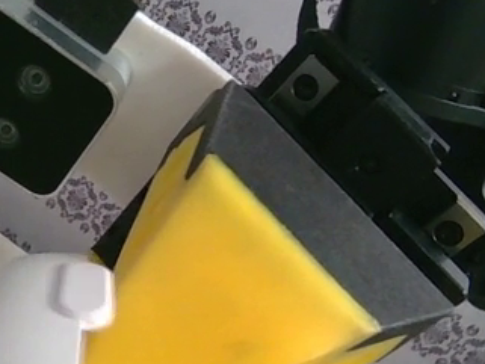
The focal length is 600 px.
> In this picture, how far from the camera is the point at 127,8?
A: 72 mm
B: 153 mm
B
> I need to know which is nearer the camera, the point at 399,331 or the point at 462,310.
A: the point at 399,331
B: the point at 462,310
A
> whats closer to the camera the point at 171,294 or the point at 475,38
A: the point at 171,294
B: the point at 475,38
A
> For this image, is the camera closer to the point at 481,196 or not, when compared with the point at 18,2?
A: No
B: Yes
A
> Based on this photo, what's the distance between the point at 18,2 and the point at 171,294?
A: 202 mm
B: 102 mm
B
